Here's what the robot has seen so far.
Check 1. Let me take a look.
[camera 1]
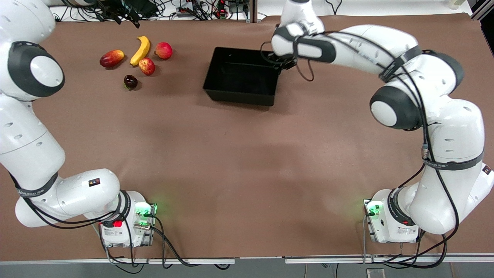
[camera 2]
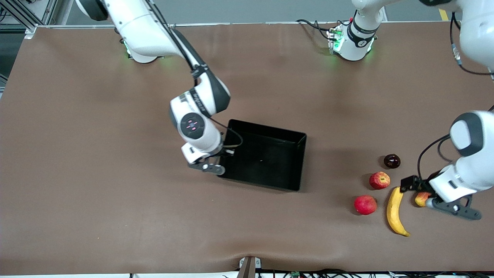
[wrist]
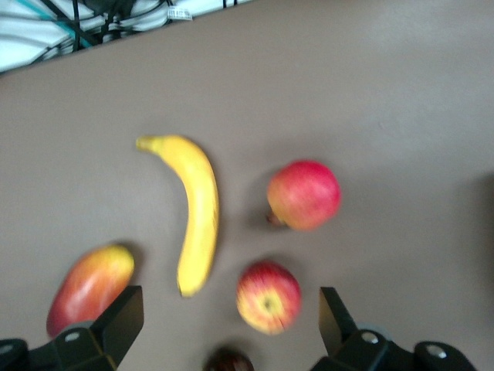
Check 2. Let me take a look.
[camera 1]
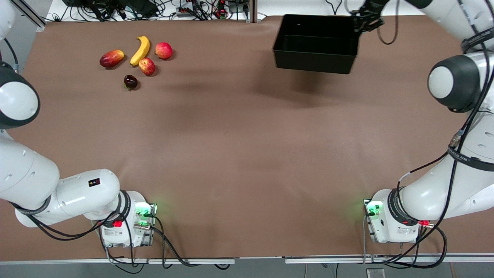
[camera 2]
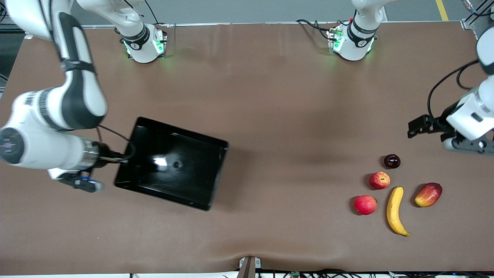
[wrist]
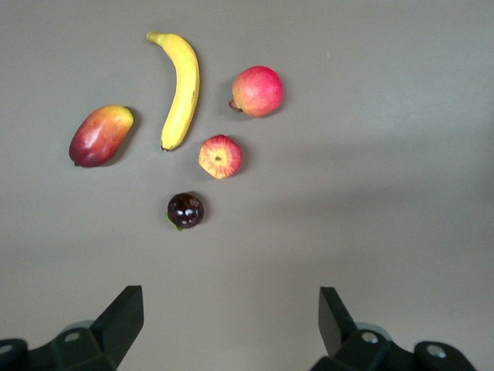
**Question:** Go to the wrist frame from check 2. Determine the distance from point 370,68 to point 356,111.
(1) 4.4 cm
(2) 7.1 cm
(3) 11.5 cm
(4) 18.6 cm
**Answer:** 2

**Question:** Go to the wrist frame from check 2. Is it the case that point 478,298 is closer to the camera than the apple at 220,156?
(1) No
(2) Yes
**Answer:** 1

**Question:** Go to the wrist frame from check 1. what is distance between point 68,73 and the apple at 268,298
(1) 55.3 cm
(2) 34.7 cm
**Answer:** 2

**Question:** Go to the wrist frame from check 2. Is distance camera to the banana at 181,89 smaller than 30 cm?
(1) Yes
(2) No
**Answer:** 2

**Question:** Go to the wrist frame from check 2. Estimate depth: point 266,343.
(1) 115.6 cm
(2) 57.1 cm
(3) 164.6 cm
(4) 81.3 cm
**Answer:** 2

